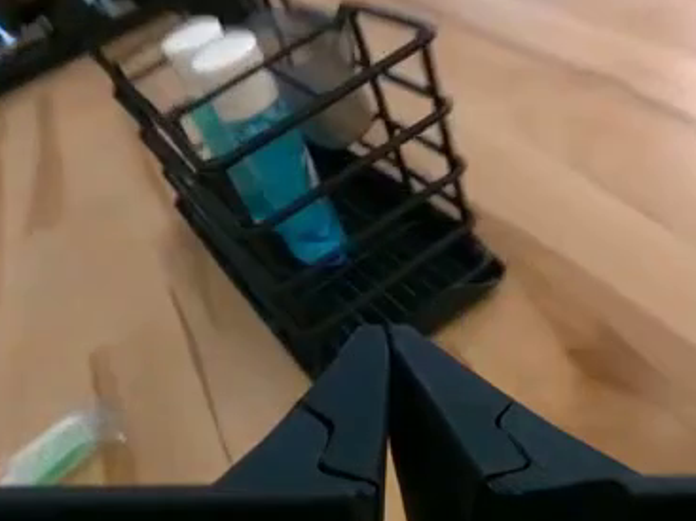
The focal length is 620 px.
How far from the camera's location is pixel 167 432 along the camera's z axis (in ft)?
0.757

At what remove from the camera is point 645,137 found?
261 millimetres

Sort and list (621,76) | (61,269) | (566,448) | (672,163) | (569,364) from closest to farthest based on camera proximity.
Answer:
(566,448) < (569,364) < (672,163) < (621,76) < (61,269)

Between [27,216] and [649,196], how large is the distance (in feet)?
1.167

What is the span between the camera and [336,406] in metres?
0.074

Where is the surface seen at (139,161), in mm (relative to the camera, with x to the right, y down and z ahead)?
(-135, -64, 397)

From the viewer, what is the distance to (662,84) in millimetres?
281

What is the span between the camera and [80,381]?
265 millimetres

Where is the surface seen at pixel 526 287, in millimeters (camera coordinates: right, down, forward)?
(65, 10, 226)

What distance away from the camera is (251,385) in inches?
9.23

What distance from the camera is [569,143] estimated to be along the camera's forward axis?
10.78 inches

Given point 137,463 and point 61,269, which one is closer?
point 137,463

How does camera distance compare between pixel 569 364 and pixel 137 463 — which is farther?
pixel 137 463

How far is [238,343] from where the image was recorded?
25.3 centimetres

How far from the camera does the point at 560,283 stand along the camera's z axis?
22.3 centimetres

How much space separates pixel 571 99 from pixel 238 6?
0.170 meters

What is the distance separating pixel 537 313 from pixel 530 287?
13 millimetres

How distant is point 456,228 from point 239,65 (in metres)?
0.103

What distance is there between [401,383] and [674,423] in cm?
12.4

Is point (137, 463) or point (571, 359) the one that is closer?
point (571, 359)

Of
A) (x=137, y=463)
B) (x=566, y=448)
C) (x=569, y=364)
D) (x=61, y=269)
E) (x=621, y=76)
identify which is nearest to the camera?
(x=566, y=448)

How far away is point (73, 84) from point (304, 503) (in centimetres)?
57.5

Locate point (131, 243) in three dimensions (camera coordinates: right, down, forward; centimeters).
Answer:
(-11.7, -0.9, 33.2)
